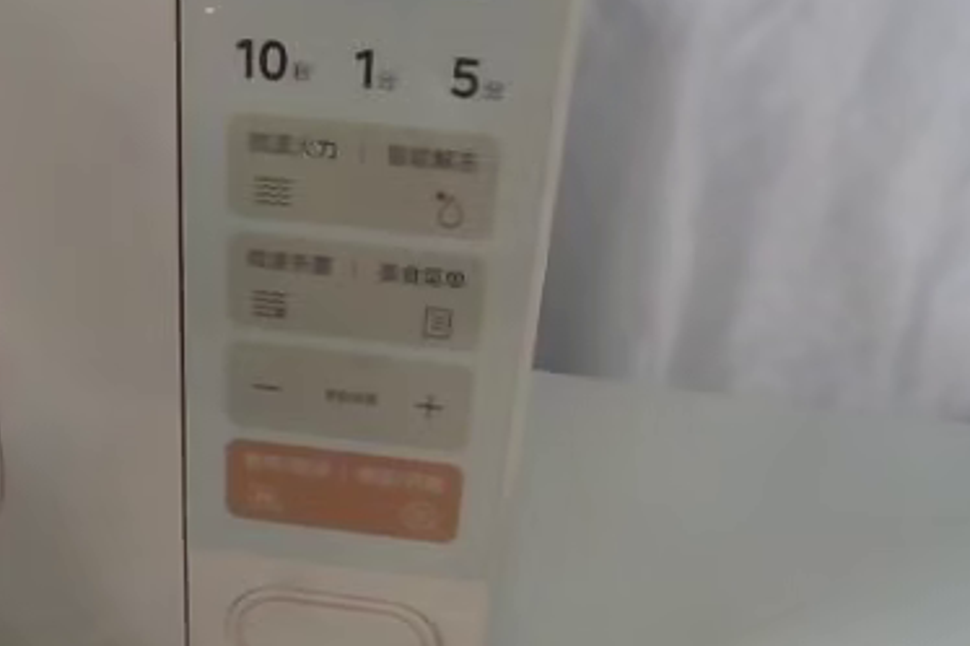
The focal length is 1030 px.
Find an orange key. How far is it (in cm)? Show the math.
Pixel: (346, 491)
Opposite edges: (226, 478), (461, 505)
Size in pixels = √((461 - 226)² + (505 - 478)²) = 237 px
Actual size ≈ 5.9 cm
Depth = focal length × actual size / size in pixels = 1030 × 5.9 / 237 = 25.6 cm
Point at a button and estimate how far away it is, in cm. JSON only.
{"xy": [330, 639], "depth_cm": 27.4}
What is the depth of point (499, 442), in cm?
24.2
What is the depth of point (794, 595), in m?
0.379
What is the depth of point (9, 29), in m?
0.215
